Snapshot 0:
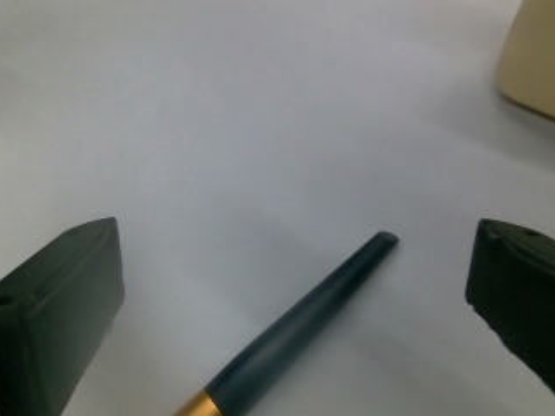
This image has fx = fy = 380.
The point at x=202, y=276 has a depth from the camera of 16.9cm.
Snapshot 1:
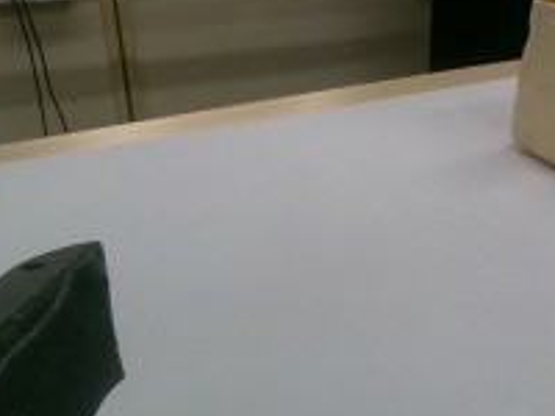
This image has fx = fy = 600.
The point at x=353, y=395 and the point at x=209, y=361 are 6.3cm apart.
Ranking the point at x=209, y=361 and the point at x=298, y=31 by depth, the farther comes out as the point at x=298, y=31.
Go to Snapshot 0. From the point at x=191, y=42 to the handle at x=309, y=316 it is 20.9cm.
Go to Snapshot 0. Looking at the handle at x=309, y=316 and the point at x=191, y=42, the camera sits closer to the handle at x=309, y=316.
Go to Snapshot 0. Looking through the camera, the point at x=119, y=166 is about 20.9cm away.
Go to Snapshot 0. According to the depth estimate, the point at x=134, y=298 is 16.7cm from the camera.
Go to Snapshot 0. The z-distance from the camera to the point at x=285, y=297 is 16.0cm.
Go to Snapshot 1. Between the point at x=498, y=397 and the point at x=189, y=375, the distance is 12.5cm.
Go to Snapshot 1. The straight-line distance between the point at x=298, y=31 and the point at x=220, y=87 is 27.5cm.
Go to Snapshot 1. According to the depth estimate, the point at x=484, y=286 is 29.6cm from the camera.
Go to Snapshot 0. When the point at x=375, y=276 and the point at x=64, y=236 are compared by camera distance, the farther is the point at x=375, y=276.
